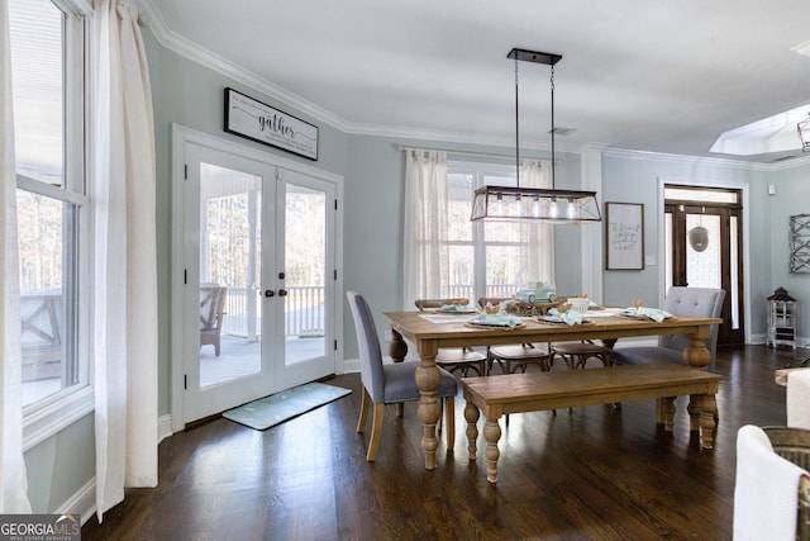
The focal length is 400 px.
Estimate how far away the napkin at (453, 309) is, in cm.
299.3
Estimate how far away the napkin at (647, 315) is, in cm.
265.2
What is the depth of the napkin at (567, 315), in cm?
243.0
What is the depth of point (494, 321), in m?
2.330
